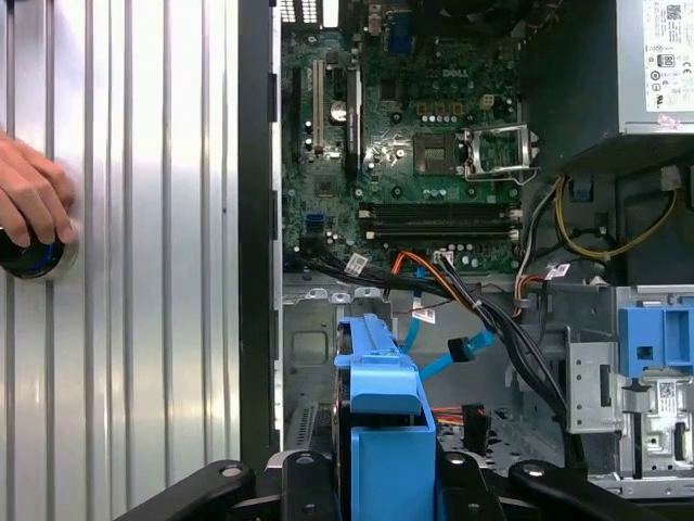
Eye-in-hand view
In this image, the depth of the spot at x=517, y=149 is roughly 427 millimeters.
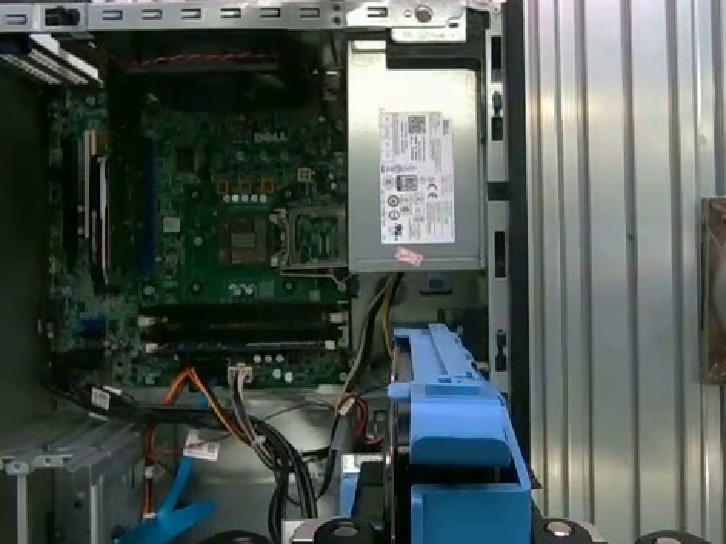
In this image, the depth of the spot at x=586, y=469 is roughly 514 millimeters.
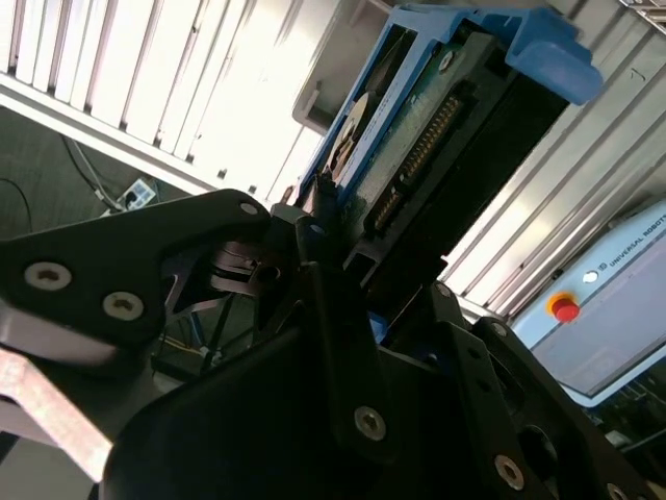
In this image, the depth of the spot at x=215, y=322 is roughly 1582 millimeters.
